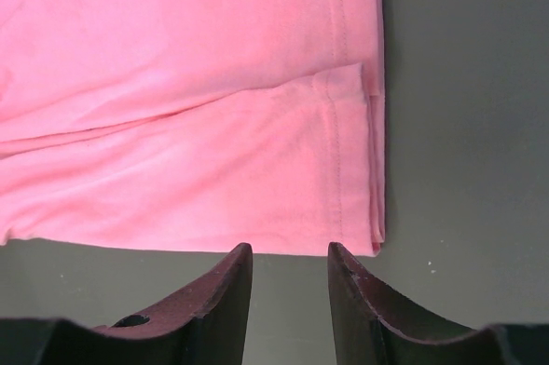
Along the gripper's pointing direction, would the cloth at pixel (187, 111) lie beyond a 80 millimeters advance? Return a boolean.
True

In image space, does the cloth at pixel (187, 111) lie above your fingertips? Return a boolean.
True

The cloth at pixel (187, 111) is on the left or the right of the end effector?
Left

